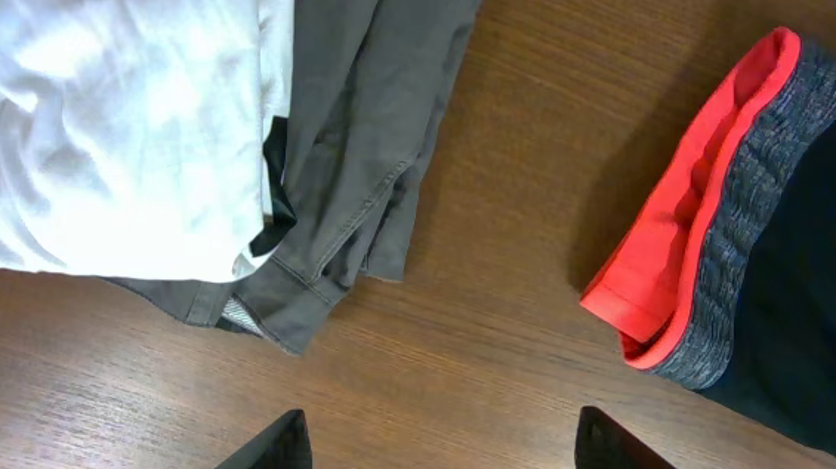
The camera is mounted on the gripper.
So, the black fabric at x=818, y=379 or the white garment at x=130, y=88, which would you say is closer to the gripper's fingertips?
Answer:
white garment
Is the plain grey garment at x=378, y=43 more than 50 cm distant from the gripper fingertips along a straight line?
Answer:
No.
